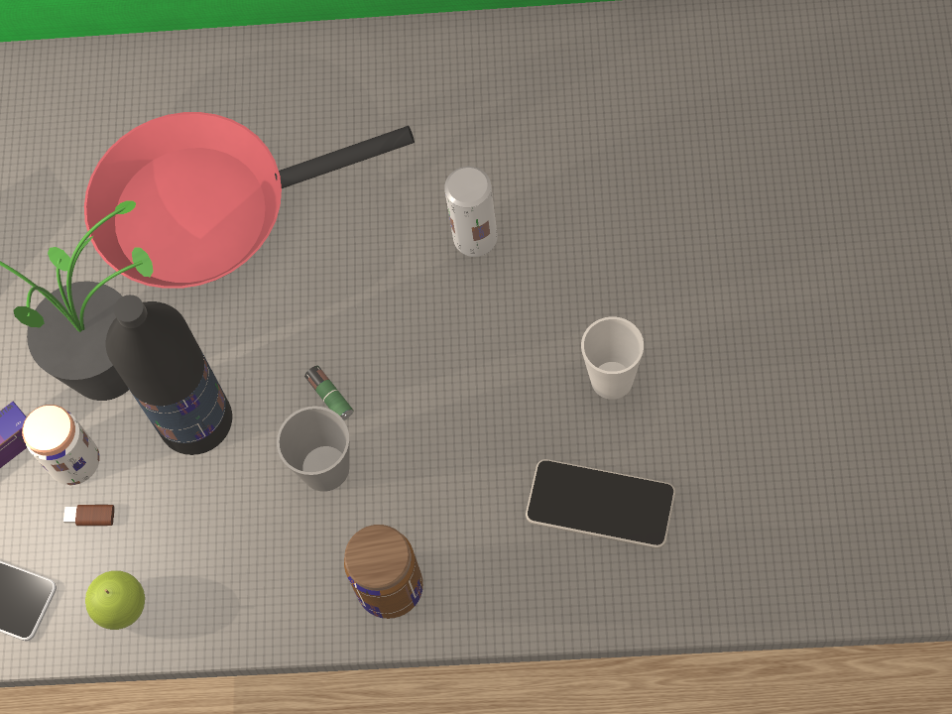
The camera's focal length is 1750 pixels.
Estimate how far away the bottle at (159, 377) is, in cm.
183.6
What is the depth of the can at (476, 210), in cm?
194.4
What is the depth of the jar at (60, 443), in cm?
191.2
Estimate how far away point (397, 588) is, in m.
1.840
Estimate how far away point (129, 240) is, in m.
2.137
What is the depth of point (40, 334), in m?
1.977
